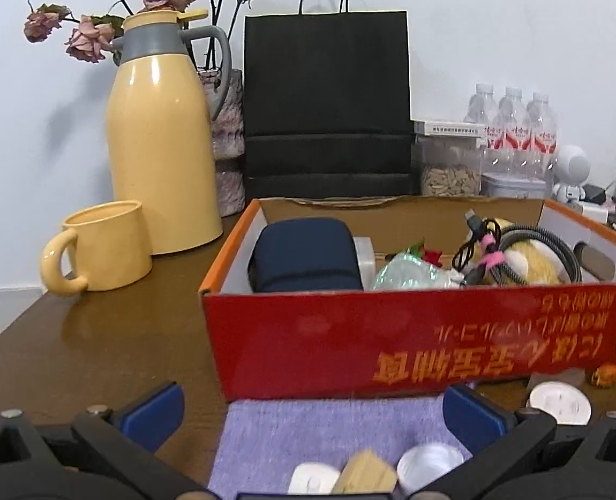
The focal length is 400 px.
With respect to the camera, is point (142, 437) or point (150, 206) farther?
point (150, 206)

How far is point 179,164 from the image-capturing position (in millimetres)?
450

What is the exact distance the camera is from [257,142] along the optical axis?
59.5 cm

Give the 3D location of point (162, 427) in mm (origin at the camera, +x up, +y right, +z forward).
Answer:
(-56, -48, 114)

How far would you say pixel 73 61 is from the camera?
0.636m

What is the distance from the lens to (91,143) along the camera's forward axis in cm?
69.0

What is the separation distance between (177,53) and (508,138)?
0.558 m

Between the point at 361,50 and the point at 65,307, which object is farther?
the point at 361,50

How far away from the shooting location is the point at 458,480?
61 millimetres

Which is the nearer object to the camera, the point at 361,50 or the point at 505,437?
the point at 505,437

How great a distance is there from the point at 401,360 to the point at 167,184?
1.162 ft

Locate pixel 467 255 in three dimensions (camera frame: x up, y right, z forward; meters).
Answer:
(-0.002, 0.121, 0.287)

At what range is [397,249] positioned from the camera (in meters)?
0.416

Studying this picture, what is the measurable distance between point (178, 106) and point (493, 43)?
0.577 m

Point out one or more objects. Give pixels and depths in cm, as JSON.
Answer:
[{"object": "purple cloth", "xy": [314, 435], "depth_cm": 18.5}]

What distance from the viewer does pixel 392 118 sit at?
571mm

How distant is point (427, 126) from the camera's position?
525mm

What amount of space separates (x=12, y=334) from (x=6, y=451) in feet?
1.029
